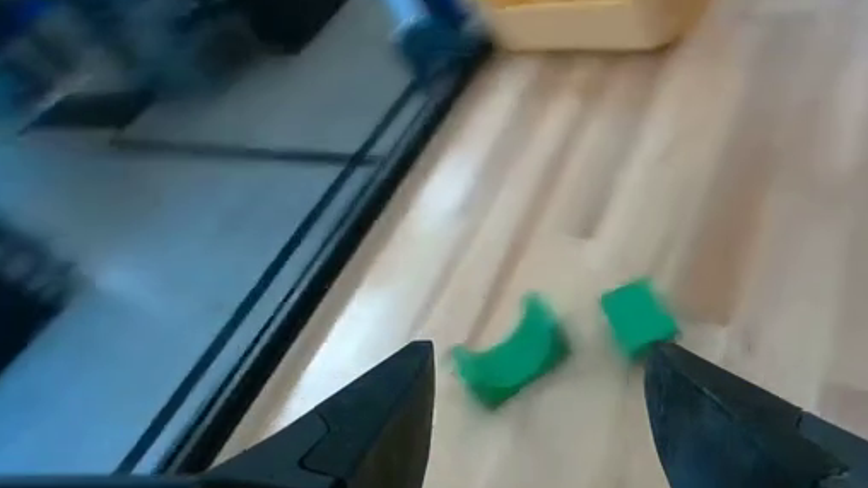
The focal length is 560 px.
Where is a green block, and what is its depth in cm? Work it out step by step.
Location: (638, 316)
Opposite edges: (612, 330), (662, 305)
Size in the image = √((662 − 612)² + (330 − 305)²) = 56 px
Physical size ≈ 2.9 cm
Depth = focal length × physical size / size in the image = 560 × 2.9 / 56 = 29.0 cm
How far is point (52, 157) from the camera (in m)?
3.462
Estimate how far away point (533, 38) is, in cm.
49.1
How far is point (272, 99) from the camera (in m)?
2.805
